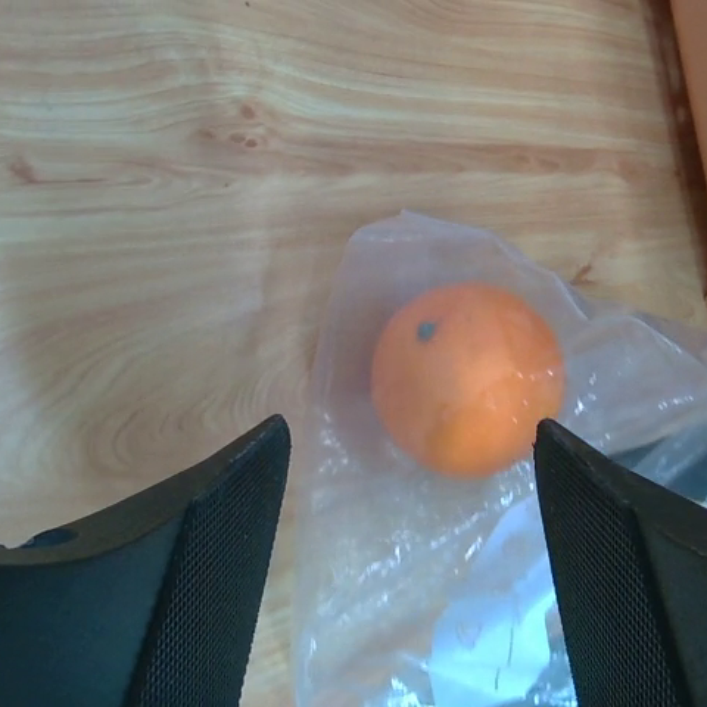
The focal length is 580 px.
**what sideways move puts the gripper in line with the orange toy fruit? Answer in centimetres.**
right by 2 cm

